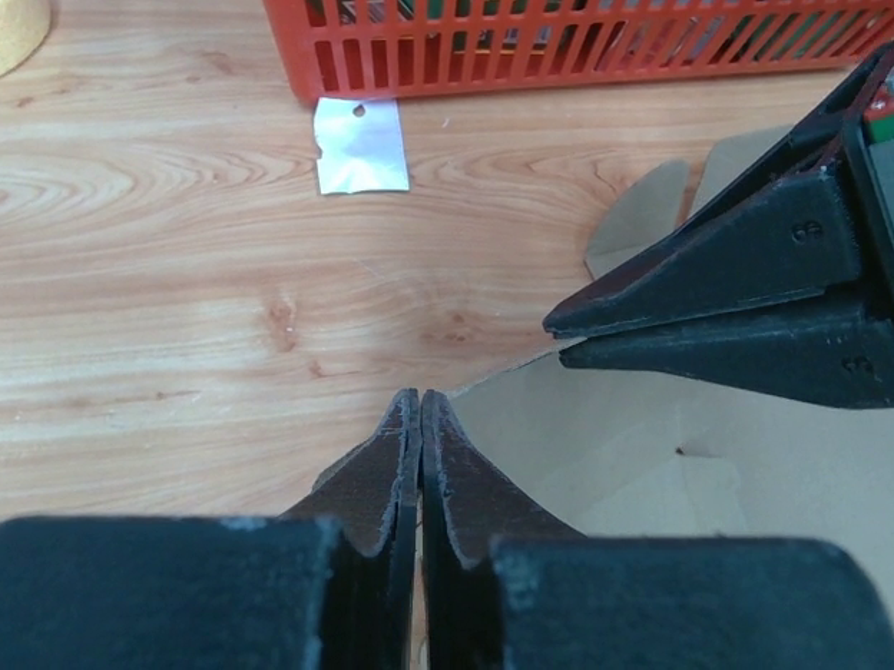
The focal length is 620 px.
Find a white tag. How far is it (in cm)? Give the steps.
Pixel: (364, 146)
Opposite edges: (316, 147), (403, 142)
Size in pixels = √((403 − 316)² + (147 − 142)²) = 87 px
Real size ≈ 5.1 cm
Distance from the camera = focal length × real size ÷ size in pixels = 620 × 5.1 ÷ 87 = 36.3 cm
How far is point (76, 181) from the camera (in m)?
0.342
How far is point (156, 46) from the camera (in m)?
0.382
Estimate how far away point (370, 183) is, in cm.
35.2
